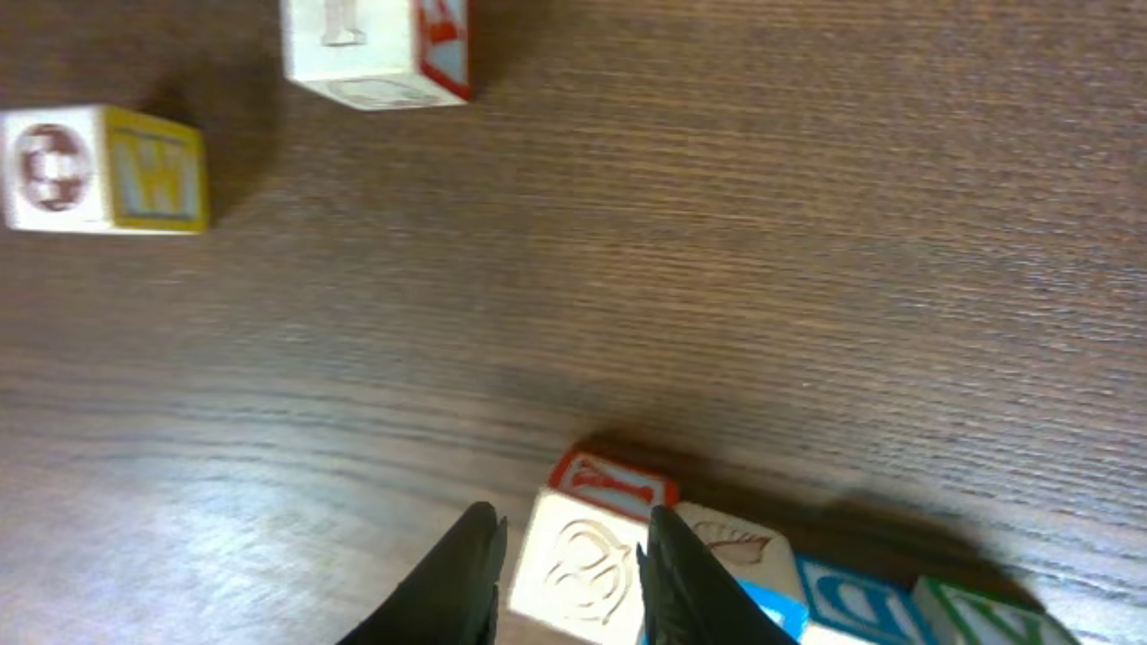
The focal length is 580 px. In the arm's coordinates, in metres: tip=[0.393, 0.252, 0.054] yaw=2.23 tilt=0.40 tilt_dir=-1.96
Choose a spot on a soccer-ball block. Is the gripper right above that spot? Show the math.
Soccer-ball block: pixel (104, 176)
Where the gripper would land: (615, 436)
Offset right in the picture ≈ -0.122 m
Offset up in the picture ≈ 0.066 m
Picture right, in the arm's axes = (cos(yaw), sin(yaw)) = (cos(2.23), sin(2.23)) = (-0.612, 0.790)
Picture up, in the arm's axes = (-sin(yaw), cos(yaw)) = (-0.790, -0.612)
Move = offset right × picture right + offset up × picture up = -0.122 × (-0.612, 0.790) + 0.066 × (-0.790, -0.612) = (0.023, -0.137) m
Goal = tip + move = (0.393, 0.252) + (0.023, -0.137) = (0.416, 0.115) m
Length of the move = √(0.023² + (-0.137)²) = 0.139 m
Lined up (within 0.02 m)? 0.139 ≥ 0.02, so no
